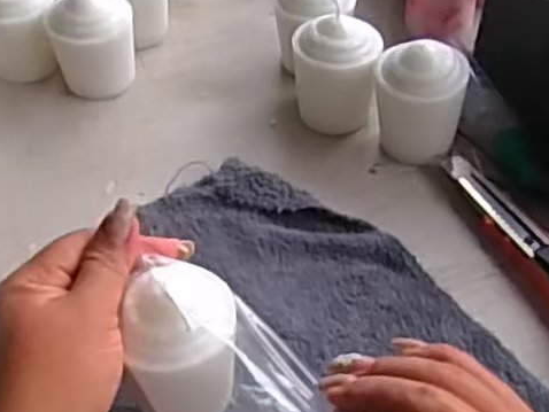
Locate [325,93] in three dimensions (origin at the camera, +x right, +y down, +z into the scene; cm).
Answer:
(3.3, -7.3, 53.8)

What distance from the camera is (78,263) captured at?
371 millimetres

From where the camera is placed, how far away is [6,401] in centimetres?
32.8

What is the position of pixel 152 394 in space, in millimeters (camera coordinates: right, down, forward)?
(-51, 78, 356)

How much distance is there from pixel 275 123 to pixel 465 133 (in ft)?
0.428

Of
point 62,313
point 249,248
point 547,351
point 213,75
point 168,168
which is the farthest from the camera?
point 213,75

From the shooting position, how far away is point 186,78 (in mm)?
608

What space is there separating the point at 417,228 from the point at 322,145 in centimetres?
9.5

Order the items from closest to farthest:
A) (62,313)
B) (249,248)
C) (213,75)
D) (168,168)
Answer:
(62,313) < (249,248) < (168,168) < (213,75)

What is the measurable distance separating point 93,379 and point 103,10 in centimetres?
29.4

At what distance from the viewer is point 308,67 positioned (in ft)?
1.745

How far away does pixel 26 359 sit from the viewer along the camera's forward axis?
1.088 ft

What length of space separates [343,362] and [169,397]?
2.93 inches

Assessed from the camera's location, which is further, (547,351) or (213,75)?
(213,75)

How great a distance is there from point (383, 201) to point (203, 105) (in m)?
0.155

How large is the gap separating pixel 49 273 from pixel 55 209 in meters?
0.170

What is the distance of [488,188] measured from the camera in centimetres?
50.6

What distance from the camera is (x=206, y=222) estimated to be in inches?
19.92

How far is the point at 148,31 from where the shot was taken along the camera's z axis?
616 millimetres

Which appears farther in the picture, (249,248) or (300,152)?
(300,152)

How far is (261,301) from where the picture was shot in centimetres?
46.8

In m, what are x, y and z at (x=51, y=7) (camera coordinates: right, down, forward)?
(-0.150, -0.134, 0.562)

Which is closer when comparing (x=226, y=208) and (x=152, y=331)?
(x=152, y=331)
